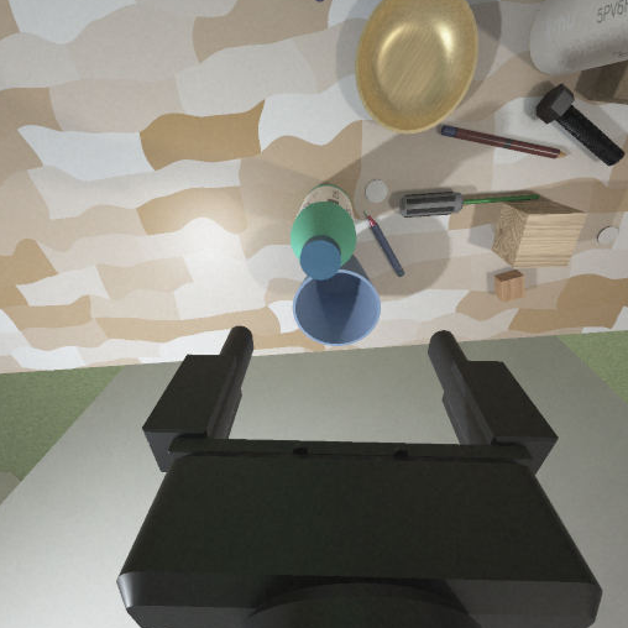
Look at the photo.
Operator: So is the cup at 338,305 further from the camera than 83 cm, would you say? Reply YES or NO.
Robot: NO
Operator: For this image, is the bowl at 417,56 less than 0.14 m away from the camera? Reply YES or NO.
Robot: NO
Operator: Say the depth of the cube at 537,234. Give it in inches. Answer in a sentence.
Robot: The range from the camera to the cube at 537,234 is 12.1 in.
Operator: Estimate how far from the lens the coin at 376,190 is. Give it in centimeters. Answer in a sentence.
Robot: The distance between the lens and the coin at 376,190 is 34.9 cm.
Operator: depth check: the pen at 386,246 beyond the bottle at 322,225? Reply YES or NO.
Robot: YES
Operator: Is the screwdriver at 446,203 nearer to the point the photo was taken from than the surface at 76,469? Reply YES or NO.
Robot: YES
